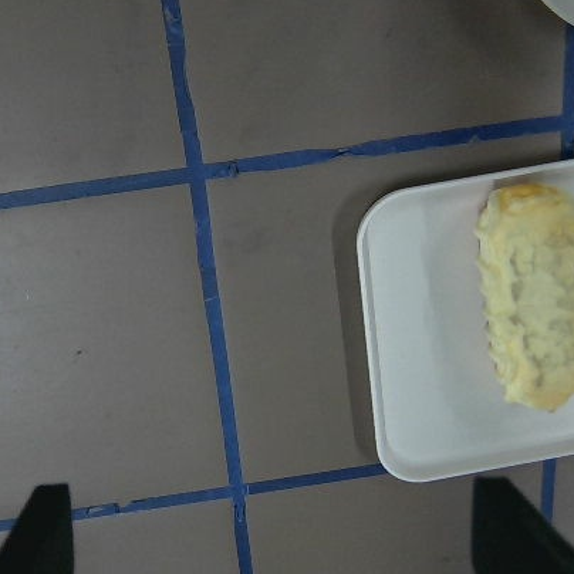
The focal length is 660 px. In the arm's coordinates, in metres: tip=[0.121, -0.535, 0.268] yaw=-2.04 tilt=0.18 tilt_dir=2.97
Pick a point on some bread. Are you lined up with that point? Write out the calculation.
Bread: pixel (539, 283)
Going straight down, the gripper lands at: (214, 235)
Gap right in the picture ≈ 0.197 m
Gap up in the picture ≈ -0.028 m
Picture right, in the arm's axes = (cos(yaw), sin(yaw)) = (cos(-2.04), sin(-2.04)) = (-0.452, -0.892)
Picture up, in the arm's axes = (-sin(yaw), cos(yaw)) = (0.892, -0.452)
Move = gap right · picture right + gap up · picture up = 0.197 · (-0.452, -0.892) + (-0.028) · (0.892, -0.452) = (-0.114, -0.163) m
Goal = tip + move = (0.121, -0.535) + (-0.114, -0.163) = (0.007, -0.698) m
Distance to move = √((-0.114)² + (-0.163)²) = 0.199 m
Lined up (within 0.02 m)? 0.199 ≥ 0.02, so no
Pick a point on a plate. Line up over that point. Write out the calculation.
Plate: pixel (445, 422)
Going straight down, the gripper lands at: (214, 235)
Gap right in the picture ≈ 0.165 m
Gap up in the picture ≈ -0.149 m
Picture right, in the arm's axes = (cos(yaw), sin(yaw)) = (cos(-2.04), sin(-2.04)) = (-0.452, -0.892)
Picture up, in the arm's axes = (-sin(yaw), cos(yaw)) = (0.892, -0.452)
Move = gap right · picture right + gap up · picture up = 0.165 · (-0.452, -0.892) + (-0.149) · (0.892, -0.452) = (-0.207, -0.080) m
Goal = tip + move = (0.121, -0.535) + (-0.207, -0.080) = (-0.086, -0.615) m
Distance to move = √((-0.207)² + (-0.080)²) = 0.222 m
Already lined up (within 0.02 m)? 0.222 ≥ 0.02, so no
